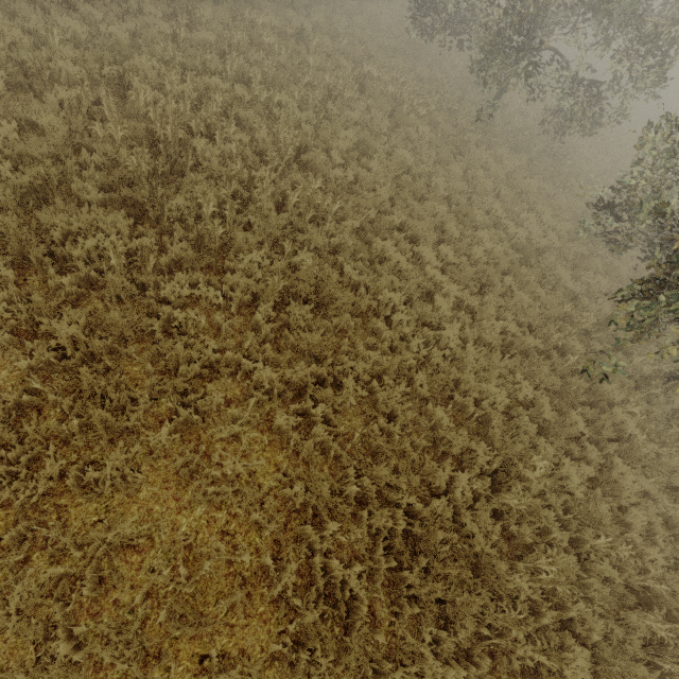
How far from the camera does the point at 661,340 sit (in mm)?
10000

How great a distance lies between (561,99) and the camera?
13.5m

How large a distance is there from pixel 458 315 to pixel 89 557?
7.30 meters

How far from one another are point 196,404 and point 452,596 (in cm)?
443

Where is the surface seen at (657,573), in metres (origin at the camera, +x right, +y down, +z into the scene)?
(5.15, 3.79, 5.50)

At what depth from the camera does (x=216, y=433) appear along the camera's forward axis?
4859 mm

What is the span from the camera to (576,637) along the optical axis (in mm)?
5168

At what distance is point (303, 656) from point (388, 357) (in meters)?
4.18

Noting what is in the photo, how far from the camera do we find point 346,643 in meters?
3.82

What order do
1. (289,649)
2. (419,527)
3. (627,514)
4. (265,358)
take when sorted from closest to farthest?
(289,649)
(419,527)
(265,358)
(627,514)

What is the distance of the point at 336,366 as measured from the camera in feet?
18.2

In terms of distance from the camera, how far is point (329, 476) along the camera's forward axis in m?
5.12

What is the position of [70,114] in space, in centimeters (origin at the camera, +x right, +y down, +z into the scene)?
(-540, -452, 681)

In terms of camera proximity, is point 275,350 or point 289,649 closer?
point 289,649

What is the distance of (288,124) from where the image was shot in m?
9.22

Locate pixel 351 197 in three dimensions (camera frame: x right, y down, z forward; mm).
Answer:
(299, -3471, 8320)

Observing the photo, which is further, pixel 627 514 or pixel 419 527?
pixel 627 514

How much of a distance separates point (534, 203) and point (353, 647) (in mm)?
14000

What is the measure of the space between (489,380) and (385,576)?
394 centimetres

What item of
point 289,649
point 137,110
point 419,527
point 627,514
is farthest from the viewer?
point 137,110

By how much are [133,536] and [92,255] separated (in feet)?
13.3

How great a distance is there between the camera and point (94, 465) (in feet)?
13.8

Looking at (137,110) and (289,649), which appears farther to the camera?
(137,110)
